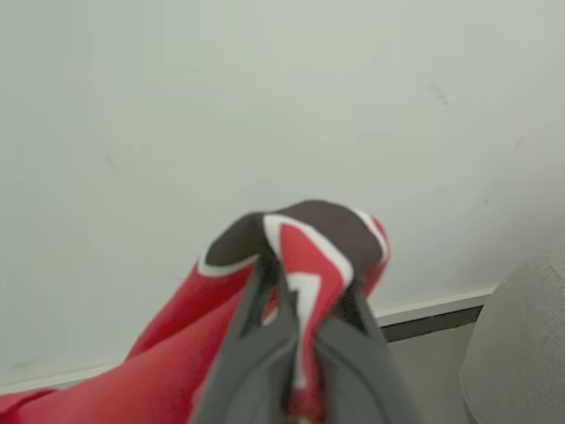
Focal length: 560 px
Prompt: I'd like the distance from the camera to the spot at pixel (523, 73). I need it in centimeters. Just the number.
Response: 78.5

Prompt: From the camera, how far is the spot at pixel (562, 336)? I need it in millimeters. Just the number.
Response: 572

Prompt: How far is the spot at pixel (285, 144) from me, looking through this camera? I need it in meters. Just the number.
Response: 0.709

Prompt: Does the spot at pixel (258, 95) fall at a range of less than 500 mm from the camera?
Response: No.

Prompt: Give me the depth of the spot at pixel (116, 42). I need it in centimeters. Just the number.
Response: 57.9

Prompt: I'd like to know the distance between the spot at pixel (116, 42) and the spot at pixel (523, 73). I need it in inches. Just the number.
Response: 21.9

